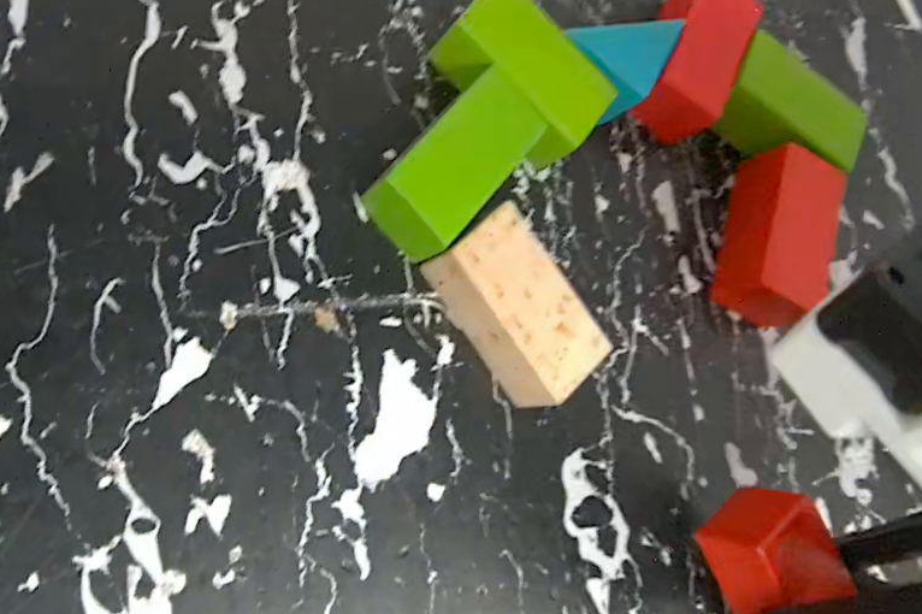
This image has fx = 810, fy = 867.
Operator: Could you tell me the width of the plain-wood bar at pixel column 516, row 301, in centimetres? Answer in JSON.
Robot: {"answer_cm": 3.8}
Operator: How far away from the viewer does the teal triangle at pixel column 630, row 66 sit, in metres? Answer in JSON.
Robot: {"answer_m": 0.294}
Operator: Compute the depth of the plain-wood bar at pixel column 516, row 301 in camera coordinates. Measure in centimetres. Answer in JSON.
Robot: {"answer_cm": 26.3}
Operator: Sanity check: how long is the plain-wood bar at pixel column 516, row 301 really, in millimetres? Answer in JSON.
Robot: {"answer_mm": 59}
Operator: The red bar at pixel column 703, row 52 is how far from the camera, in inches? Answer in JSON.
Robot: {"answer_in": 12.1}
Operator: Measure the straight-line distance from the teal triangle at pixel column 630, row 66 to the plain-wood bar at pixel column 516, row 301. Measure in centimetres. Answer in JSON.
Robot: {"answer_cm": 9.7}
